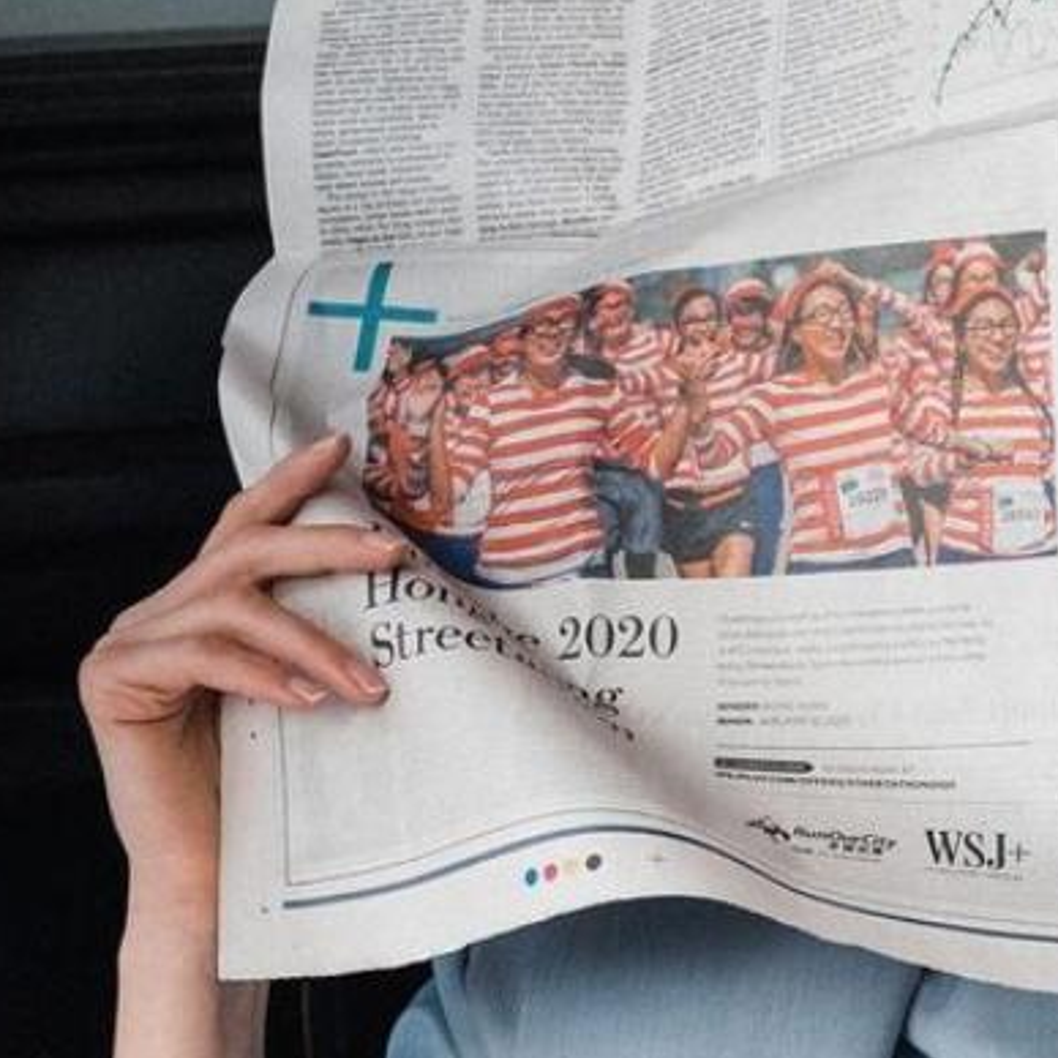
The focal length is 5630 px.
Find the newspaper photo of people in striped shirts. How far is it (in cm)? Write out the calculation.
Location: (734, 418)
Edge pixels: (364, 464), (1051, 388)
Apparent size = √((1051 − 364)² + (464 − 388)²) = 691 px
Actual size ≈ 20.4 cm
Distance = focal length × actual size / apparent size = 5630 × 20.4 / 691 = 166.2 cm
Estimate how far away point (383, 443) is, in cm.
167.0
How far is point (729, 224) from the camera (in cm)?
166.9
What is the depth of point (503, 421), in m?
1.668
